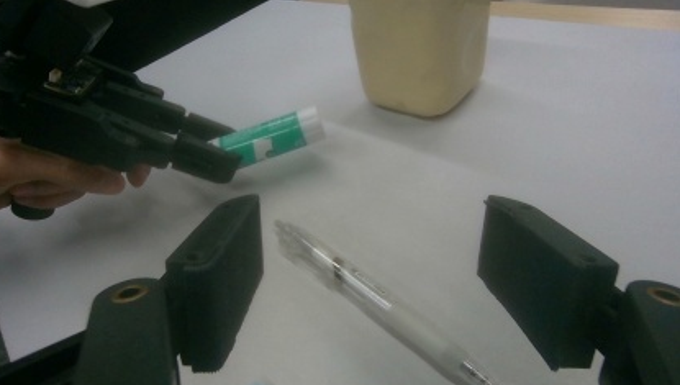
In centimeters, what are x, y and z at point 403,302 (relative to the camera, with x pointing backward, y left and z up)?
(-18.0, -3.2, -5.5)

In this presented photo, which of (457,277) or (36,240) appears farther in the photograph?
(36,240)

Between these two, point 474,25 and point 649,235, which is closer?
point 649,235

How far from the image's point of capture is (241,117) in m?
0.346

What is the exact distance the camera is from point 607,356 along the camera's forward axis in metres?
0.067

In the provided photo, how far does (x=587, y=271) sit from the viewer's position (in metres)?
0.067

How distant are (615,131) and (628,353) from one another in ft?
0.761

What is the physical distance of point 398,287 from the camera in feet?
0.615

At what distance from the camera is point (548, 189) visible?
0.704 feet

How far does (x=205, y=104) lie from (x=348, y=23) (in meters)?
0.219

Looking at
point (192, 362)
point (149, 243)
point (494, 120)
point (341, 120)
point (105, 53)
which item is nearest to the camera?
point (192, 362)

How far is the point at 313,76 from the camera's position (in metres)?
0.378

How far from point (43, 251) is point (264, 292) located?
0.187 m

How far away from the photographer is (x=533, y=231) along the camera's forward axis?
7.9cm

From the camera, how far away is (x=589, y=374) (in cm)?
13.7

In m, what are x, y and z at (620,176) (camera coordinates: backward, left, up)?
(-0.211, -0.166, 0.010)

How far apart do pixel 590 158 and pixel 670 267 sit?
0.082 meters
